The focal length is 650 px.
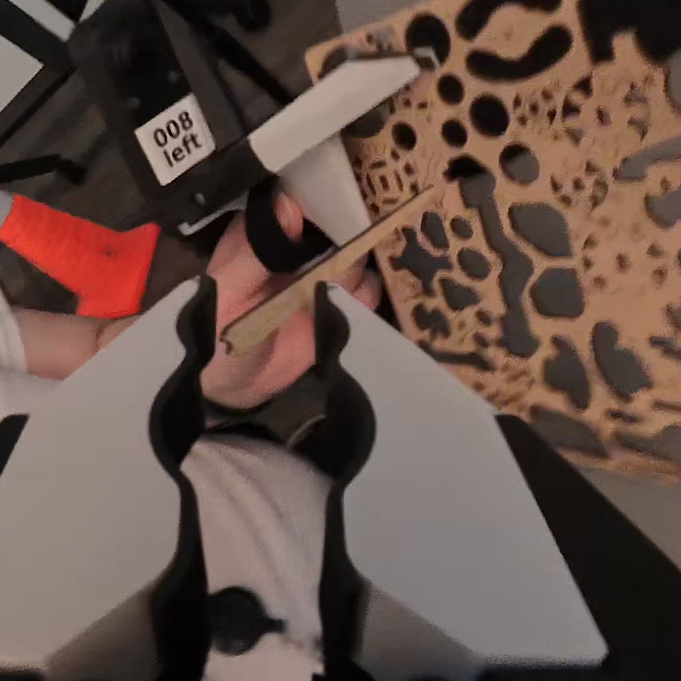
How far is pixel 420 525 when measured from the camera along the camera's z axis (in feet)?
0.258

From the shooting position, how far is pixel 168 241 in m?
1.927

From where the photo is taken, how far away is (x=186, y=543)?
73mm

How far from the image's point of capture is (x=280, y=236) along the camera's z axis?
0.835ft

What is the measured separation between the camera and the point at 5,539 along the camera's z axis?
7.1 centimetres

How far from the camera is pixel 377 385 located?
0.331ft

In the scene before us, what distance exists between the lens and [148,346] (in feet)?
0.347

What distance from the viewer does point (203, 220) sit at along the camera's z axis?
27.5 centimetres
